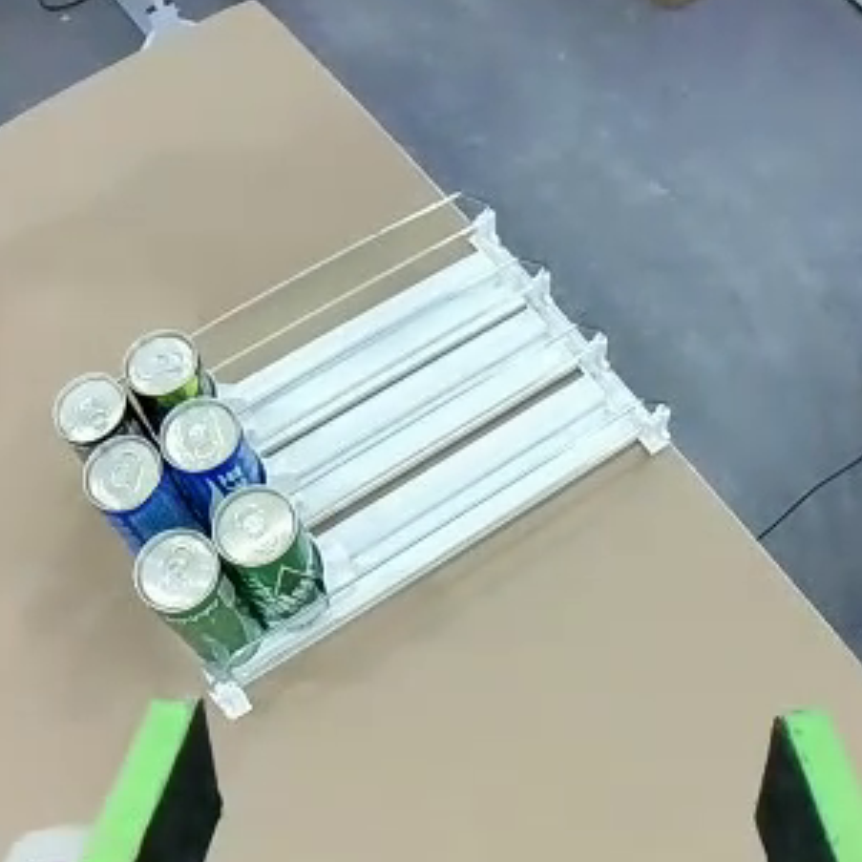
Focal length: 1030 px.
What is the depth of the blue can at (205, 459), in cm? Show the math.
Real span ~ 4.9 cm
Endpoints: (173, 477), (244, 439)
Span in the image = sqrt((244 - 173)**2 + (477 - 439)**2) = 81 px
Distance from the camera = focal length * real span / span in the image = 1030 * 4.9 / 81 = 62.3 cm
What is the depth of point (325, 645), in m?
0.706
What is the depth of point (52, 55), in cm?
224.6
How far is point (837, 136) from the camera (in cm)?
208.7
